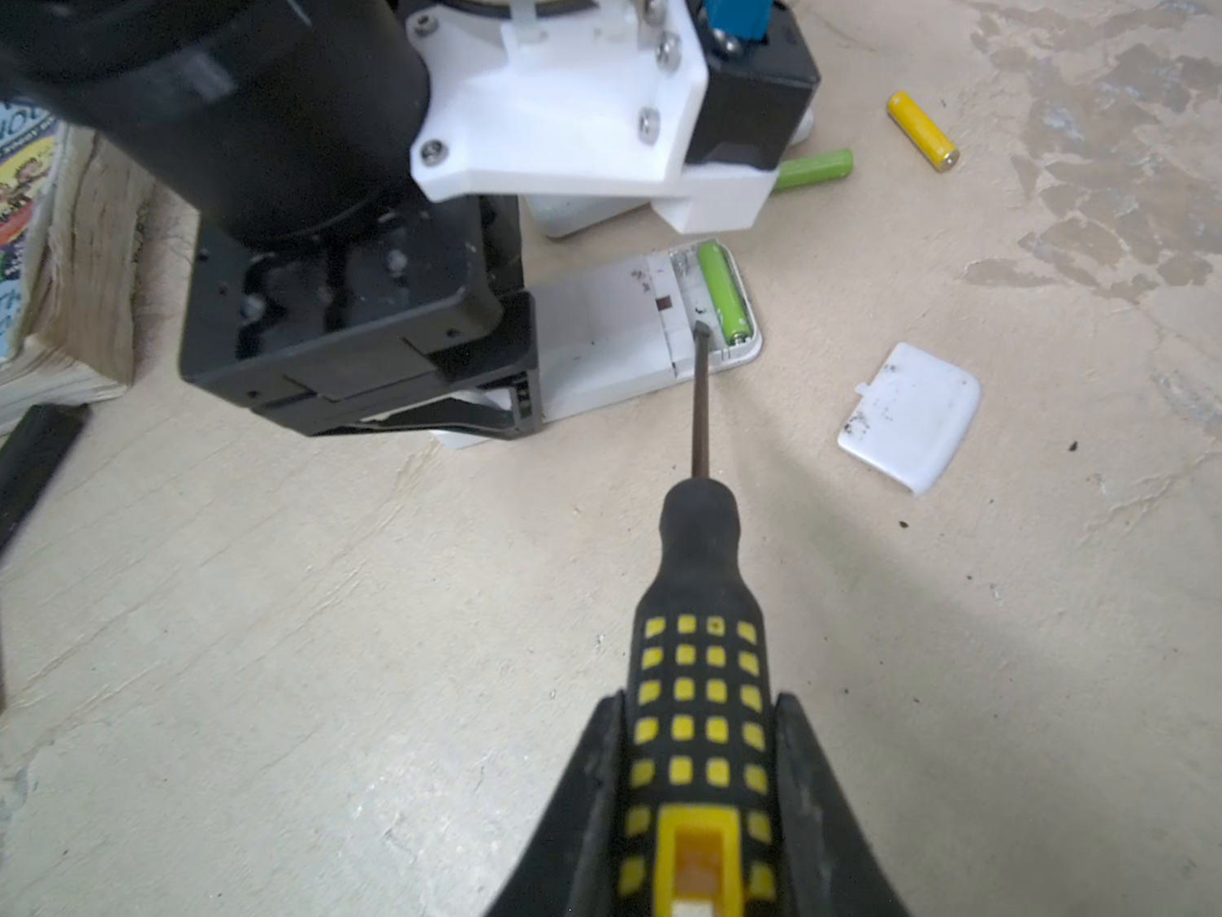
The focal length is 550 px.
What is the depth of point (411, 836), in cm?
16.4
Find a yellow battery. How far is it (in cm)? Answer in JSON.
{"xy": [933, 142], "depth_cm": 24.1}
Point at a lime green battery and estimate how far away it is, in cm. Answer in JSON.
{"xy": [711, 254], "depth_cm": 22.2}
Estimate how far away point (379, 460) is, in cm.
21.3
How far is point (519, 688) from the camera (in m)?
0.177
